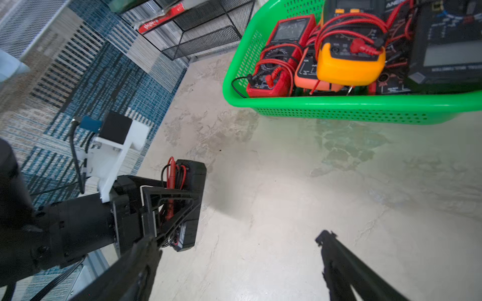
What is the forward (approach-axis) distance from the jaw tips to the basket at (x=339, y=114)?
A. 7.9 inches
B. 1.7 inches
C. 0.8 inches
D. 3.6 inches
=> A. 7.9 inches
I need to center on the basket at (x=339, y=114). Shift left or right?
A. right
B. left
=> A. right
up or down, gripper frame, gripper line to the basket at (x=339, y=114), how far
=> 0.6 inches up
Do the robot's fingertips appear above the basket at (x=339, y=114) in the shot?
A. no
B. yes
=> A. no
